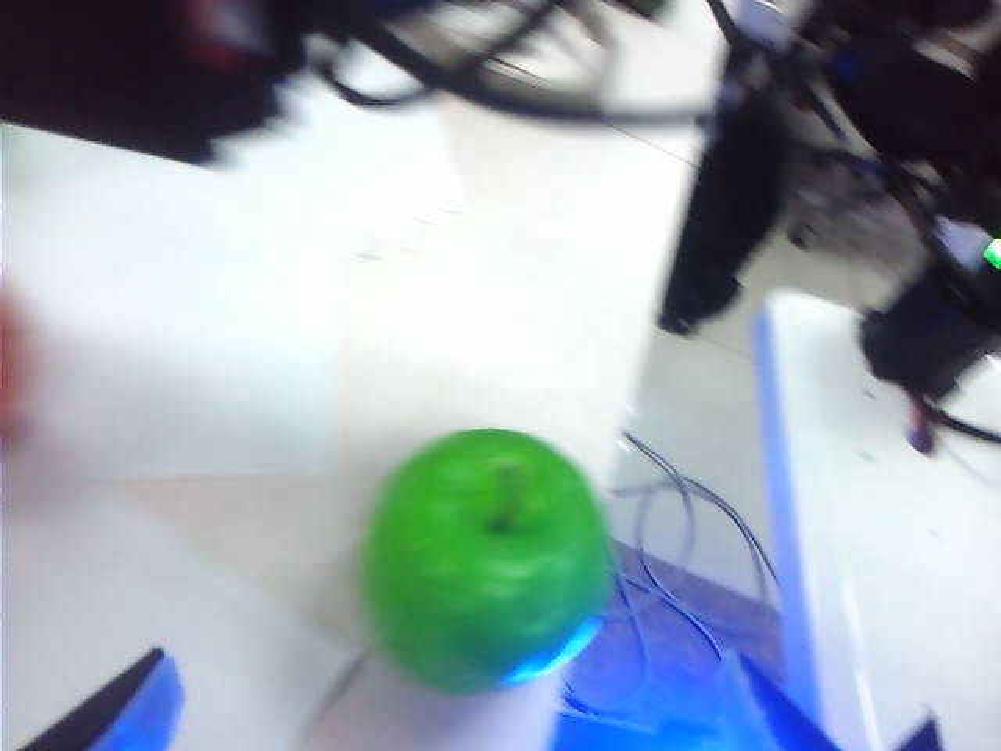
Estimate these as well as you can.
Q1. Determine whether the apple is narrower than 1 in.
(A) No
(B) Yes
A1. A

Q2. What's the range from the camera to the apple?
(A) 7.7 in
(B) 13.6 in
A2. A

